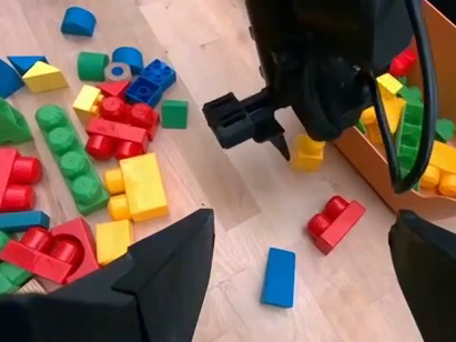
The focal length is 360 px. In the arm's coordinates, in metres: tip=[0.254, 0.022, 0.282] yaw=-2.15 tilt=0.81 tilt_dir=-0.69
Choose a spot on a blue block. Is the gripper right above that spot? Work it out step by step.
Blue block: pixel (277, 289)
Spot straight below the gripper: (248, 297)
Offset right in the image ≈ 0.028 m
Offset up in the image ≈ 0.006 m
Image right, in the arm's axes = (cos(yaw), sin(yaw)) = (cos(-2.15), sin(-2.15)) = (-0.547, -0.837)
Image up, in the arm's axes = (-sin(yaw), cos(yaw)) = (0.837, -0.547)
Move = offset right × image right + offset up × image up = 0.028 × (-0.547, -0.837) + 0.006 × (0.837, -0.547) = (-0.010, -0.027) m
Goal = tip + move = (0.254, 0.022) + (-0.010, -0.027) = (0.244, -0.005) m
Distance to move = √((-0.010)² + (-0.027)²) = 0.029 m
Lined up (within 0.02 m)? 0.029 ≥ 0.02, so no
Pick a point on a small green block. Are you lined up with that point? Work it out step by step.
Small green block: pixel (174, 108)
Spot straight below the gripper: (248, 297)
Offset right in the image ≈ -0.097 m
Offset up in the image ≈ 0.212 m
Image right, in the arm's axes = (cos(yaw), sin(yaw)) = (cos(-2.15), sin(-2.15)) = (-0.547, -0.837)
Image up, in the arm's axes = (-sin(yaw), cos(yaw)) = (0.837, -0.547)
Move = offset right × image right + offset up × image up = -0.097 × (-0.547, -0.837) + 0.212 × (0.837, -0.547) = (0.231, -0.035) m
Goal = tip + move = (0.254, 0.022) + (0.231, -0.035) = (0.485, -0.013) m
Distance to move = √(0.231² + (-0.035)²) = 0.234 m
Lined up (within 0.02 m)? 0.234 ≥ 0.02, so no
